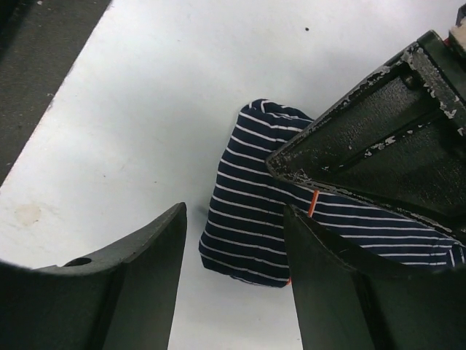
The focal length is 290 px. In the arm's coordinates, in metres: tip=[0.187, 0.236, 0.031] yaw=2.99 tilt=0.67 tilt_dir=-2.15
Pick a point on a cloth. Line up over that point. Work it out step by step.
Cloth: at (242, 243)
Spot straight below the gripper: (229, 204)
Error right in the image: about 0.007 m
Error up in the image: about -0.023 m
Image right, in the arm's axes = (cos(yaw), sin(yaw)) = (cos(2.99), sin(2.99)) = (-0.989, 0.151)
Image up, in the arm's axes = (-sin(yaw), cos(yaw)) = (-0.151, -0.989)
Move = error right * image right + error up * image up = 0.007 * (-0.989, 0.151) + (-0.023) * (-0.151, -0.989) = (-0.003, 0.024) m
Target = tip + move = (0.187, 0.236) + (-0.003, 0.024) = (0.184, 0.260) m
Length of the move = sqrt((-0.003)^2 + 0.024^2) = 0.024 m
Lined up before moving (within 0.02 m)? 0.024 >= 0.02, so no
